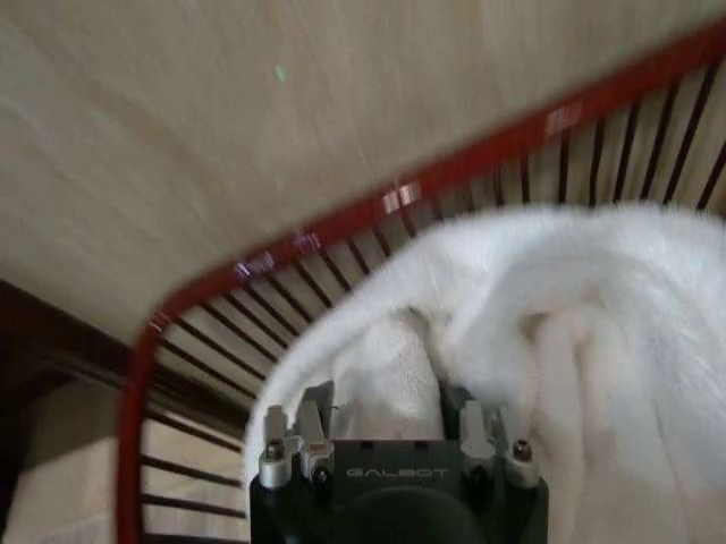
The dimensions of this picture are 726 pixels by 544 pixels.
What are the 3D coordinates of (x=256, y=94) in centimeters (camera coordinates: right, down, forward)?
(-6.4, -7.6, 20.9)

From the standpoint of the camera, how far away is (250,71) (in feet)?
0.657

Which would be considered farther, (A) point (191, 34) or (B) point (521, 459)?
(A) point (191, 34)

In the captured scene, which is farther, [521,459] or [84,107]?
[84,107]

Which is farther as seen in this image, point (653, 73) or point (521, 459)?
point (653, 73)

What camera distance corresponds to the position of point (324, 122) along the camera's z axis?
0.734 feet

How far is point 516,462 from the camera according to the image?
0.126 metres

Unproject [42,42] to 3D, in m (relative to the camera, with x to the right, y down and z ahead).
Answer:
(-0.168, -0.088, 0.188)

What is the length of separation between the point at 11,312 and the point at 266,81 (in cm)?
27.6

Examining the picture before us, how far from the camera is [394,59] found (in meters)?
0.199

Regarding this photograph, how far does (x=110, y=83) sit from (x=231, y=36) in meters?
0.076

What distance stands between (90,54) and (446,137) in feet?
0.659

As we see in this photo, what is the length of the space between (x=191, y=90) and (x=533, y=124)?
18.7 cm

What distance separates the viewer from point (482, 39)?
196mm

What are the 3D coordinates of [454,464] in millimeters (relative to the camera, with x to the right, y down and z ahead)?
(31, 52, 132)

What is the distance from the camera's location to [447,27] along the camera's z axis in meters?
0.190

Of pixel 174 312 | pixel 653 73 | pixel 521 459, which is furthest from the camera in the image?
pixel 174 312

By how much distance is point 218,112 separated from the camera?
21.6 centimetres

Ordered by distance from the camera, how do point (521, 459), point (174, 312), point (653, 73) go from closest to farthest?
point (521, 459)
point (653, 73)
point (174, 312)

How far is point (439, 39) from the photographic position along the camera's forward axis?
19.4 centimetres

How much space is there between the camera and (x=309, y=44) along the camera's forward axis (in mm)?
193

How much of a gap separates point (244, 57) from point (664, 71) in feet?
0.692

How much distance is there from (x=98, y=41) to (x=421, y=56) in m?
0.169
